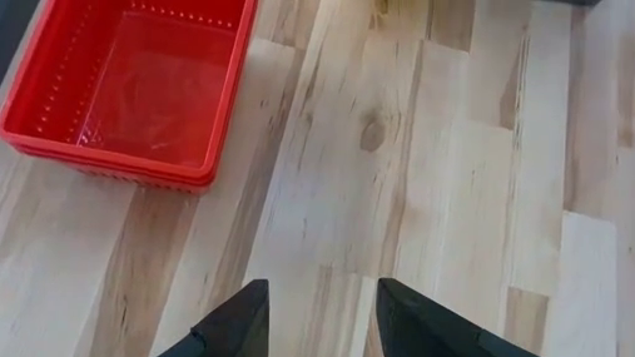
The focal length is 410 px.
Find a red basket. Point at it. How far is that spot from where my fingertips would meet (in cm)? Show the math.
Where the fingertips would meet: at (328, 300), depth ~ 11.0 cm
Red basket: at (119, 105), depth ~ 28.8 cm
Ahead = object depth - fingertip depth = 28.8 - 11.0 = 17.8 cm
Right of the fingertips ~ -13.2 cm
Down from the fingertips ~ -10.7 cm
Straight-line distance = sqrt(ahead**2 + right**2 + down**2) = sqrt(17.8**2 + (-13.2)**2 + (-10.7)**2) = 24.6 cm
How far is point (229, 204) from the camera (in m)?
0.285
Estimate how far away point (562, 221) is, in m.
0.310
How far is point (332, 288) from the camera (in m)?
0.278
